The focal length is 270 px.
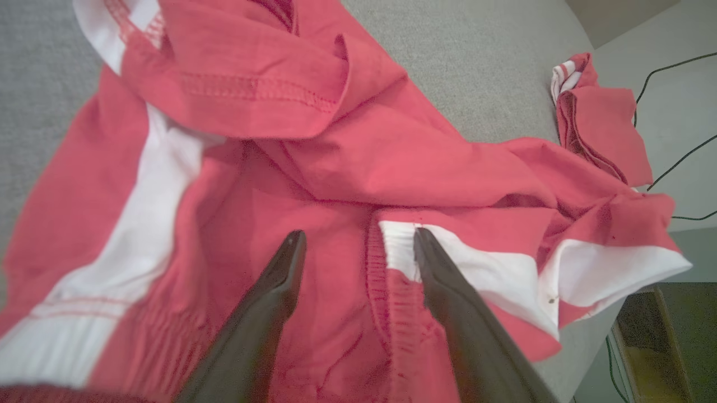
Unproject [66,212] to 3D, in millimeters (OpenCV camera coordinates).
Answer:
(-96, 0, 86)

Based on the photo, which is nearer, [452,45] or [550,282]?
[550,282]

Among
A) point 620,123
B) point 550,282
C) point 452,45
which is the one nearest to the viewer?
point 550,282

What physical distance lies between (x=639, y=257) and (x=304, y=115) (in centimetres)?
16.3

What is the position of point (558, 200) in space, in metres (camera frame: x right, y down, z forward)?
(0.122, -0.008, 0.164)

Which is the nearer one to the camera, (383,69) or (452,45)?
(383,69)

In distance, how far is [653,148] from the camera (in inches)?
26.79

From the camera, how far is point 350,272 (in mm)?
122

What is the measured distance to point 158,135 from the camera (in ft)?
0.308

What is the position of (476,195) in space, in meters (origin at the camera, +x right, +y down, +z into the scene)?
(0.052, -0.008, 0.121)

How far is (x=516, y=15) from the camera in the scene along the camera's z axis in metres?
0.279

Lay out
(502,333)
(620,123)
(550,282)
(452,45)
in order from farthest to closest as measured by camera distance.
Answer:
(620,123)
(452,45)
(550,282)
(502,333)

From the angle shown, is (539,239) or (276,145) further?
(539,239)

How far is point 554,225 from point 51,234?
0.746 feet

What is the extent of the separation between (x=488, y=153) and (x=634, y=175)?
0.264 m

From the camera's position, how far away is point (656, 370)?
668 mm

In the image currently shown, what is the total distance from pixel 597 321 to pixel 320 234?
315 mm

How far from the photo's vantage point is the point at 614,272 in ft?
0.427

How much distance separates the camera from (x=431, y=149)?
0.401 feet

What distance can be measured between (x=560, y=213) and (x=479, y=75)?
0.124m

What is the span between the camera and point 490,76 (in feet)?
0.727

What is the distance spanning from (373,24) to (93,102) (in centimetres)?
15.5

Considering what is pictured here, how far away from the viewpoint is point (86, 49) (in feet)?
0.334
